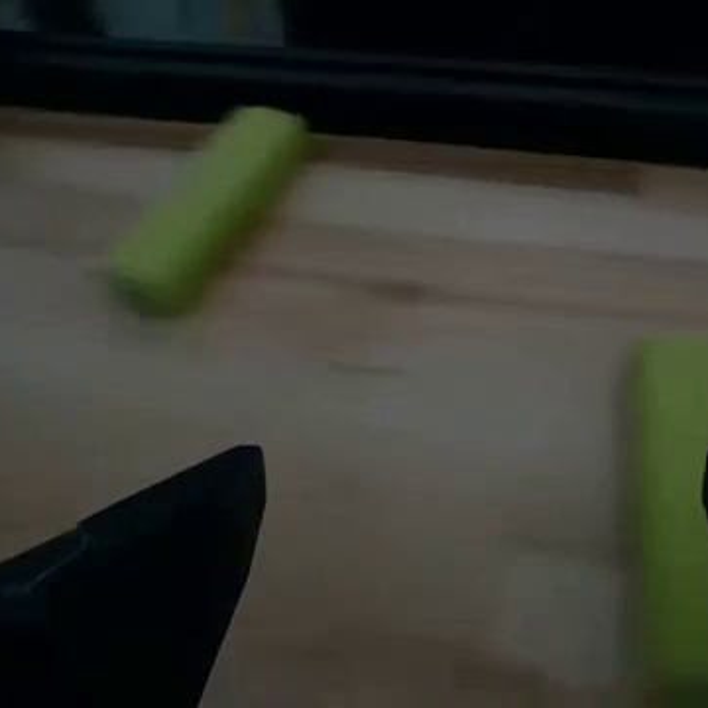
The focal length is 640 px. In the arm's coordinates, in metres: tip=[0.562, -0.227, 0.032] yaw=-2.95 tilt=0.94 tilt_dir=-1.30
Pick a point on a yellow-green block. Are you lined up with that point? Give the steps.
Yellow-green block: at (183, 242)
Going straight down, the gripper lands at: (495, 534)
Gap right in the picture: about -0.083 m
Gap up in the picture: about 0.080 m
Picture right, in the arm's axes = (cos(yaw), sin(yaw)) = (cos(-2.95), sin(-2.95)) = (-0.982, -0.190)
Picture up, in the arm's axes = (-sin(yaw), cos(yaw)) = (0.190, -0.982)
Move = gap right * picture right + gap up * picture up = -0.083 * (-0.982, -0.190) + 0.080 * (0.190, -0.982) = (0.097, -0.063) m
Goal = tip + move = (0.562, -0.227) + (0.097, -0.063) = (0.659, -0.290) m
Length of the move = sqrt(0.097^2 + (-0.063)^2) = 0.116 m
Lined up (within 0.02 m)? 0.116 >= 0.02, so no
